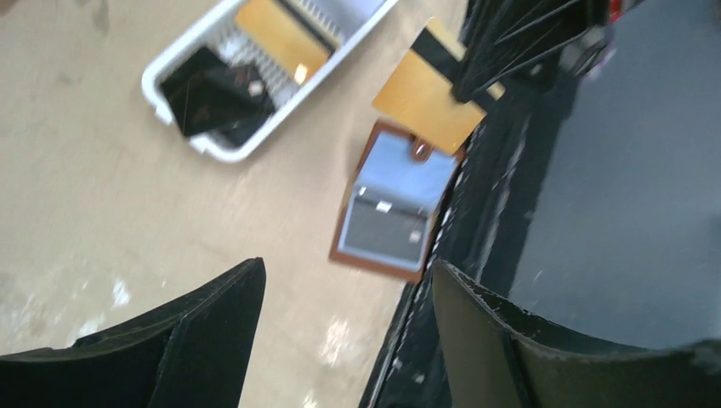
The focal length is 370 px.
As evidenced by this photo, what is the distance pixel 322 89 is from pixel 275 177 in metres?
0.106

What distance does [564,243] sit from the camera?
46.0 centimetres

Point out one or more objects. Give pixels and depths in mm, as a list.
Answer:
- white tray (151, 78): 298 mm
- black card (212, 89): 317 mm

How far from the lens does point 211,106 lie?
1.029 ft

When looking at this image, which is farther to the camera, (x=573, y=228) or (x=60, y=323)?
(x=573, y=228)

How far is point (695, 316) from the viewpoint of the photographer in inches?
20.51

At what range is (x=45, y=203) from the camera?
0.997 feet

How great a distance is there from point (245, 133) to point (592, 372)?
1.058 ft

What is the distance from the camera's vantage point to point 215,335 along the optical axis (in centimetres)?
9.6

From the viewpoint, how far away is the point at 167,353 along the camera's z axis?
0.073 m

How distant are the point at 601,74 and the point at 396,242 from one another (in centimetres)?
38.8

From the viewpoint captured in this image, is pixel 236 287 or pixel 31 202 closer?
pixel 236 287

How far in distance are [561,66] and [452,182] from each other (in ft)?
0.756

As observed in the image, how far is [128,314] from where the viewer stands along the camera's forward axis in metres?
0.316

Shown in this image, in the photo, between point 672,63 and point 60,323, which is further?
point 672,63

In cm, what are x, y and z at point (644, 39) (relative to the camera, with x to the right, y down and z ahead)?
(41.3, -24.8, 53.5)

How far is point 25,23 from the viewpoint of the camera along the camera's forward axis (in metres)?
0.310

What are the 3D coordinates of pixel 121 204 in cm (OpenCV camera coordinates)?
(-21.7, -0.2, 32.1)
